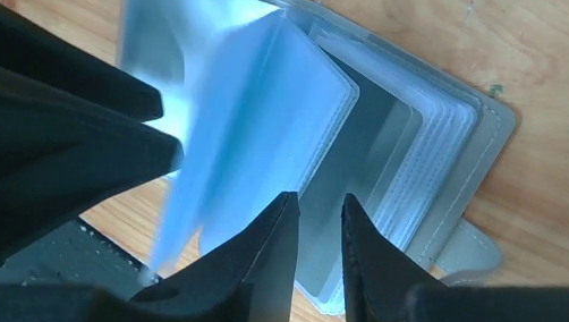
Input: in the picture how much farther away pixel x=110, y=267 is than pixel x=453, y=161
No need to be exact. Write numbers in words.
Output: Sixteen centimetres.
Input: Is pixel x=257, y=304 out past 4 centimetres from the camera? (Y/N)
Output: Y.
Input: Need depth of pixel x=290, y=220 from the camera. No need to be exact. Write numbers in words.
Output: Twelve centimetres.
Input: quick q: pixel x=414, y=163 under 7 centimetres from the cam? (Y/N)
Output: N.
Input: Compute the depth of pixel x=220, y=298 in camera coordinates. No need to be exact. Write numbers in words.
Output: Seven centimetres.
